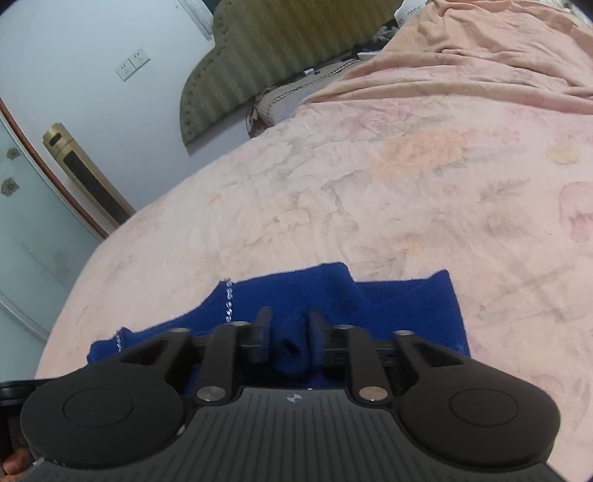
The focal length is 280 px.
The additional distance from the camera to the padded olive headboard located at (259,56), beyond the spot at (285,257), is 32 inches.
